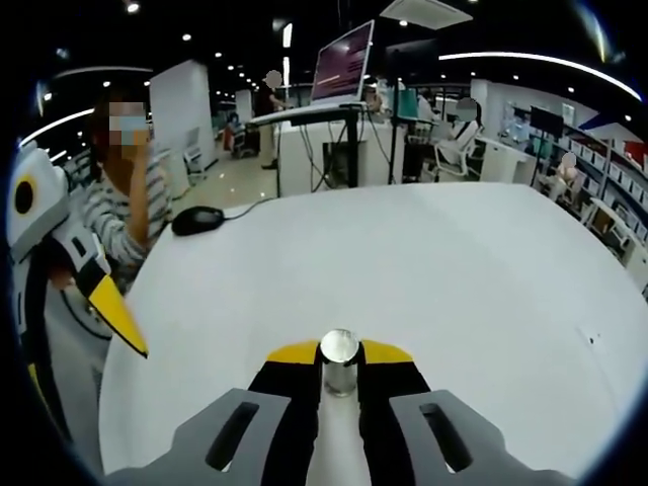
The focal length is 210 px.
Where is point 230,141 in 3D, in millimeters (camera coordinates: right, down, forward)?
(-2259, -2297, 3834)

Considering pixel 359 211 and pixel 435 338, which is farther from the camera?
pixel 359 211

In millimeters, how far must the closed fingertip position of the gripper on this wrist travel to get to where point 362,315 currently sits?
66

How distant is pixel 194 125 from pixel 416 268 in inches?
164.47

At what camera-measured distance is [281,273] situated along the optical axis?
0.234m

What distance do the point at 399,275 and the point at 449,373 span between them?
0.119m

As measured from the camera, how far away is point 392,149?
162.8 cm

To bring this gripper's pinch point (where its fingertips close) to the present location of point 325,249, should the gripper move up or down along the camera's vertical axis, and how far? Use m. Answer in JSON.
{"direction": "up", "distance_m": 0.059}

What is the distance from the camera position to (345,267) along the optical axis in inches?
9.47

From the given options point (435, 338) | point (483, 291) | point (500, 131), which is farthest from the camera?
point (500, 131)

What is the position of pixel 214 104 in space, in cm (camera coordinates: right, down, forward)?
(-264.5, -312.7, 337.0)

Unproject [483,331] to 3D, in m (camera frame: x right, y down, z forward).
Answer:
(0.143, 0.081, 0.159)

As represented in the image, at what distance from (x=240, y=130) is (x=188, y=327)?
4.831m

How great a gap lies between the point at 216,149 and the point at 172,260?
477.1cm

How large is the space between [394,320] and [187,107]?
4.124 m

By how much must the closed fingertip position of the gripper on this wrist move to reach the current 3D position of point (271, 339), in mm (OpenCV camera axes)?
(-58, 18, 42)

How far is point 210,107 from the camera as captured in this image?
3.202 meters

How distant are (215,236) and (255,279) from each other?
136 mm

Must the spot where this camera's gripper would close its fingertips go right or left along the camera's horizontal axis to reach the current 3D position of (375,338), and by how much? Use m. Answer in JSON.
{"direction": "right", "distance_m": 0.030}

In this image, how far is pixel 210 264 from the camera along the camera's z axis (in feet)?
0.809

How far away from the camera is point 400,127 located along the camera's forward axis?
5.327 feet

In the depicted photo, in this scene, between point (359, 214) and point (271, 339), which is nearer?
point (271, 339)

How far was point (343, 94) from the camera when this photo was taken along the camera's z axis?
43.8 cm

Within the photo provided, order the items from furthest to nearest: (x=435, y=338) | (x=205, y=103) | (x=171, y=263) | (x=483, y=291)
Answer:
(x=205, y=103), (x=171, y=263), (x=483, y=291), (x=435, y=338)

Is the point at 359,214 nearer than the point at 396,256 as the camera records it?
No

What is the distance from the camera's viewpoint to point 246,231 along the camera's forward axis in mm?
308

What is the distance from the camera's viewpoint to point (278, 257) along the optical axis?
0.257 metres
